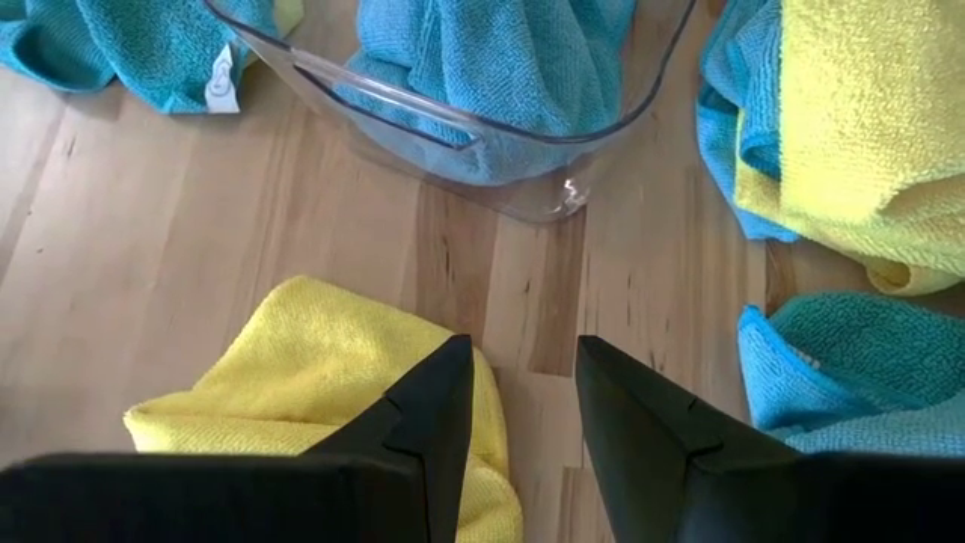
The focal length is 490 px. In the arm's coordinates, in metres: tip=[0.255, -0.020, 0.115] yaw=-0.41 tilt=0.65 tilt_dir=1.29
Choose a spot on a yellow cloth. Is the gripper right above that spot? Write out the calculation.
Yellow cloth: pixel (326, 346)
Spot straight below the gripper: (534, 394)
Error right in the picture ≈ -0.093 m
Error up in the picture ≈ 0.019 m
Picture right, in the arm's axes = (cos(yaw), sin(yaw)) = (cos(-0.41), sin(-0.41)) = (0.917, -0.399)
Picture up, in the arm's axes = (-sin(yaw), cos(yaw)) = (0.399, 0.917)
Move = error right × picture right + error up × picture up = -0.093 × (0.917, -0.399) + 0.019 × (0.399, 0.917) = (-0.078, 0.055) m
Goal = tip + move = (0.255, -0.020) + (-0.078, 0.055) = (0.177, 0.035) m
Length of the move = √((-0.078)² + 0.055²) = 0.095 m
Lined up (within 0.02 m)? 0.095 ≥ 0.02, so no
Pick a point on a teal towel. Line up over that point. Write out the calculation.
Teal towel: pixel (852, 361)
Spot straight below the gripper: (534, 394)
Error right in the picture ≈ 0.138 m
Error up in the picture ≈ 0.012 m
Picture right, in the arm's axes = (cos(yaw), sin(yaw)) = (cos(-0.41), sin(-0.41)) = (0.917, -0.399)
Picture up, in the arm's axes = (-sin(yaw), cos(yaw)) = (0.399, 0.917)
Move = error right × picture right + error up × picture up = 0.138 × (0.917, -0.399) + 0.012 × (0.399, 0.917) = (0.131, -0.044) m
Goal = tip + move = (0.255, -0.020) + (0.131, -0.044) = (0.386, -0.064) m
Length of the move = √(0.131² + (-0.044)²) = 0.138 m
Already lined up (within 0.02 m)? 0.138 ≥ 0.02, so no
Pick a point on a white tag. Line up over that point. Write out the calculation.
White tag: pixel (219, 91)
Spot straight below the gripper: (534, 394)
Error right in the picture ≈ -0.164 m
Error up in the picture ≈ 0.157 m
Picture right, in the arm's axes = (cos(yaw), sin(yaw)) = (cos(-0.41), sin(-0.41)) = (0.917, -0.399)
Picture up, in the arm's axes = (-sin(yaw), cos(yaw)) = (0.399, 0.917)
Move = error right × picture right + error up × picture up = -0.164 × (0.917, -0.399) + 0.157 × (0.399, 0.917) = (-0.088, 0.209) m
Goal = tip + move = (0.255, -0.020) + (-0.088, 0.209) = (0.167, 0.189) m
Length of the move = √((-0.088)² + 0.209²) = 0.227 m
Already lined up (within 0.02 m)? 0.227 ≥ 0.02, so no
